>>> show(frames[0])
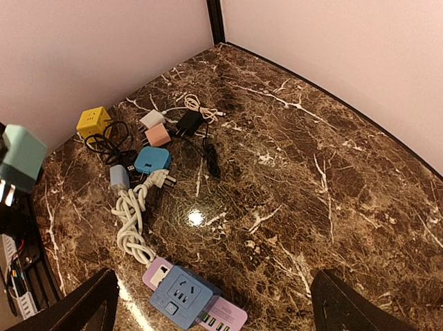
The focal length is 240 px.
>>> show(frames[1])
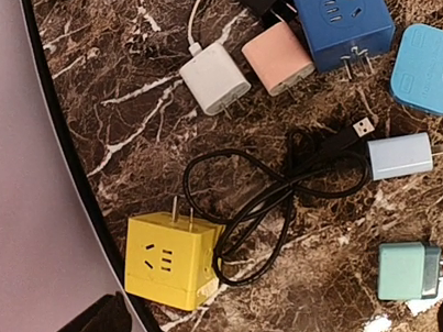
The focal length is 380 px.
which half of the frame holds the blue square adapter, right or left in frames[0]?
Left
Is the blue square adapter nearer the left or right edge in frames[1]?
Right
